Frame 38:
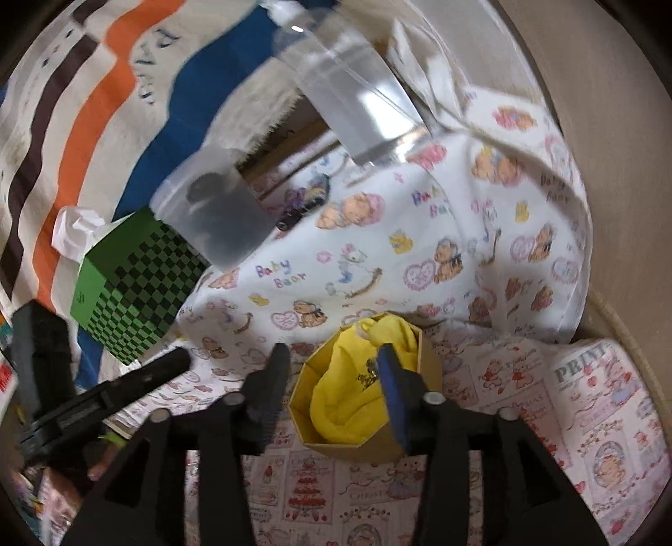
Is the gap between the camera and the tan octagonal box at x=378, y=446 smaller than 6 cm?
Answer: No
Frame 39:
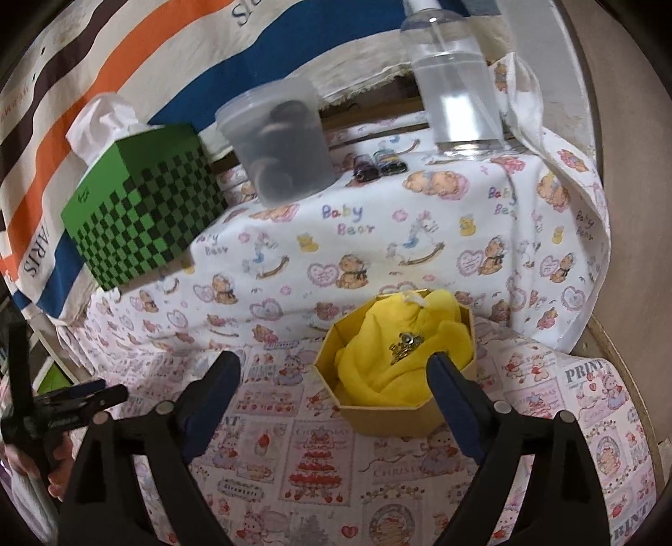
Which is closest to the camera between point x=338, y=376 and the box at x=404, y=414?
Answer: Closer: the box at x=404, y=414
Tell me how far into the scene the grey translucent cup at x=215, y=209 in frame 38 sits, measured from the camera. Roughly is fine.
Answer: Looks like 20 cm.
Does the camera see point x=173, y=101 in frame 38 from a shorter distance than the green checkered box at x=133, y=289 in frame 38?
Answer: Yes
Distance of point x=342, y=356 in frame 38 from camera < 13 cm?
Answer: No
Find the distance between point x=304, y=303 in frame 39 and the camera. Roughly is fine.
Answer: About 25 cm from the camera.
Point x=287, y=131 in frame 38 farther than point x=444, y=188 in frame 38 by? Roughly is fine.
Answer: Point x=287, y=131 in frame 38 sits 17 cm further back.
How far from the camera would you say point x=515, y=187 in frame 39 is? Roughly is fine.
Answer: About 15 cm from the camera.
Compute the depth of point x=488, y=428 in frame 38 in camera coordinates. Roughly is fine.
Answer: 6 cm.
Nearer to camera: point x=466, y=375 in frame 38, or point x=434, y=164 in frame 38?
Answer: Point x=434, y=164 in frame 38 is nearer the lens.
